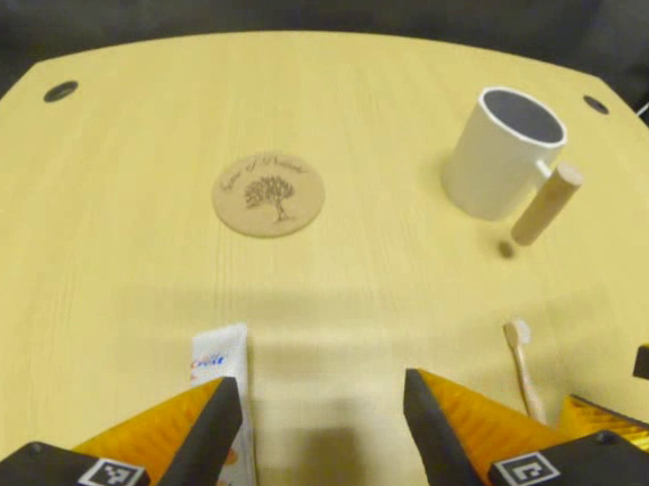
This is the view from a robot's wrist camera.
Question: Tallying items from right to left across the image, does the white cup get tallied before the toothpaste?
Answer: yes

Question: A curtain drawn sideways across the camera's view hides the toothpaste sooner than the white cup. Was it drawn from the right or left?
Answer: left

